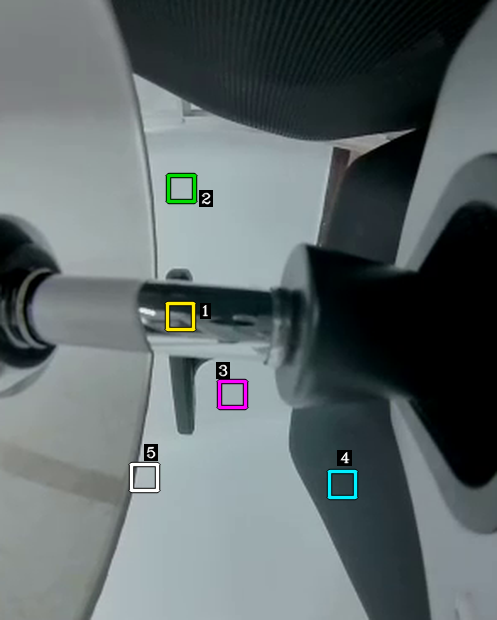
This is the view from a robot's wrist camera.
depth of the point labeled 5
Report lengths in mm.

788 millimetres, roughly.

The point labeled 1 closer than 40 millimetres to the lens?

No.

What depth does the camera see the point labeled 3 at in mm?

About 991 millimetres.

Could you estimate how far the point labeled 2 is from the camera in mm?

Approximately 917 millimetres.

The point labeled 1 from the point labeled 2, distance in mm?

approx 991 millimetres

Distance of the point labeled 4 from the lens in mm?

It's about 235 millimetres away.

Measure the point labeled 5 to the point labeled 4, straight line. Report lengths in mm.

About 848 millimetres.

